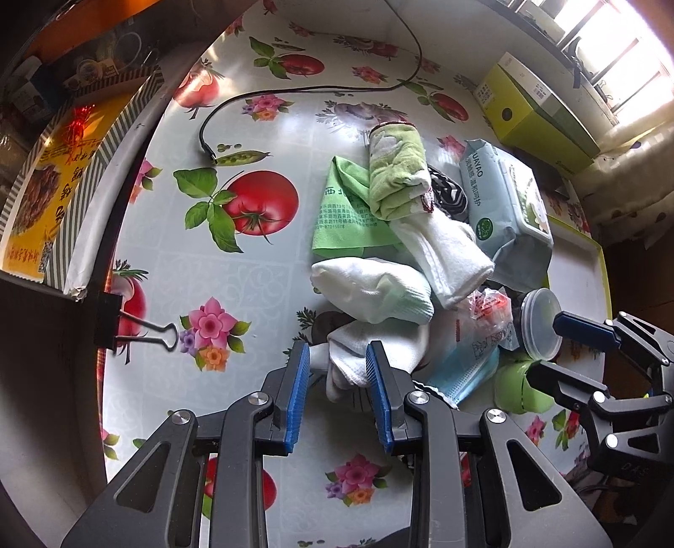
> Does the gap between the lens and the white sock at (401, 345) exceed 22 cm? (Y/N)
N.
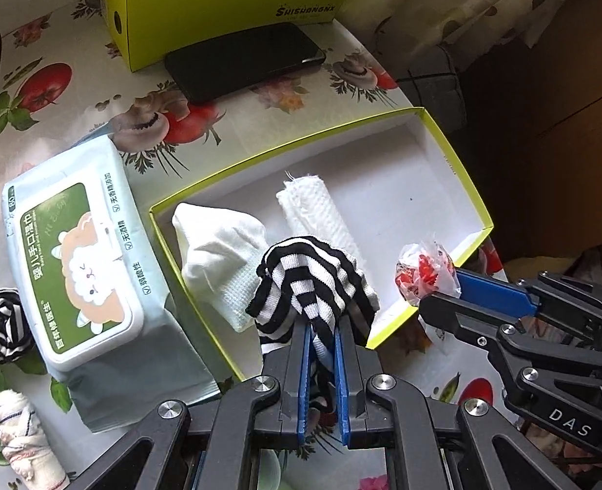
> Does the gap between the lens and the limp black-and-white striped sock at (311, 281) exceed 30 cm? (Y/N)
N.
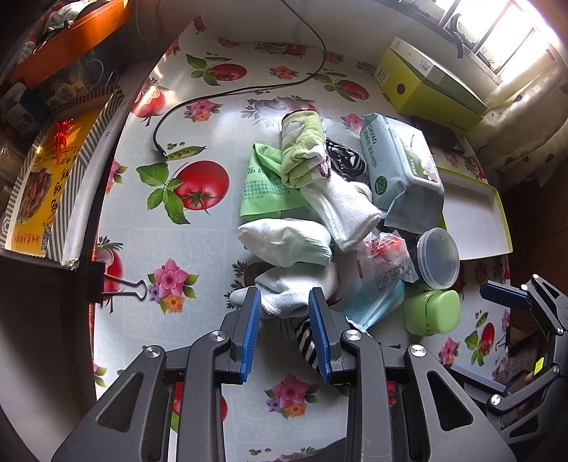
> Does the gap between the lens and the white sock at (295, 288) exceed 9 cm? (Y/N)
Y.
